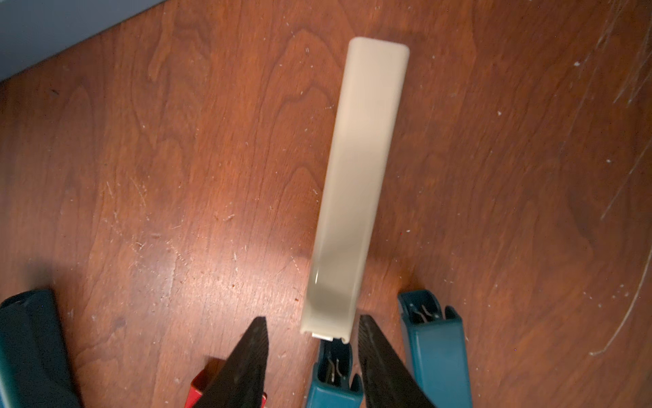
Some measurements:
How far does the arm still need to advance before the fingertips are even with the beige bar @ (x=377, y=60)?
5.2 centimetres

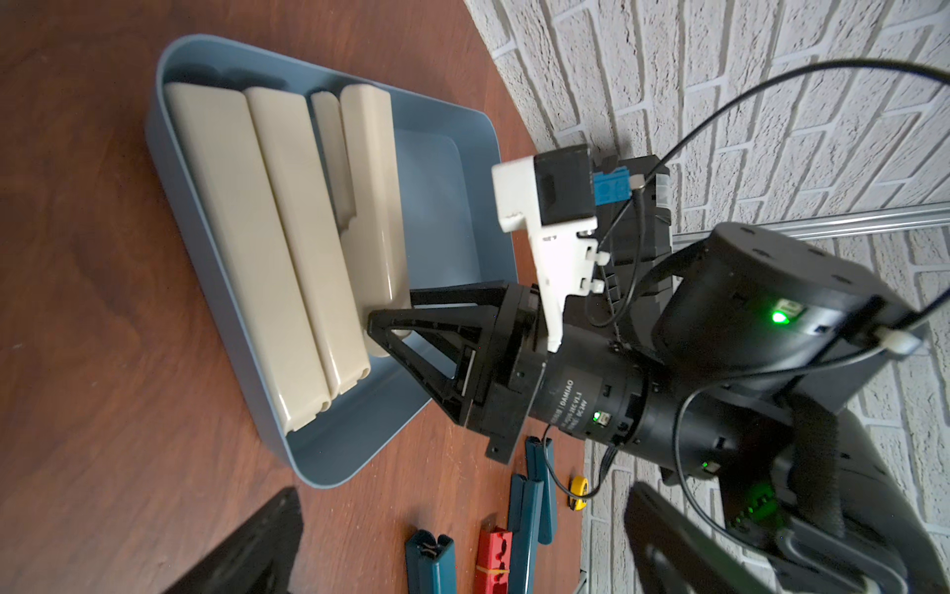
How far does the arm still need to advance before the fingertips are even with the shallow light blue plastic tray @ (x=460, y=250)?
26.6 centimetres

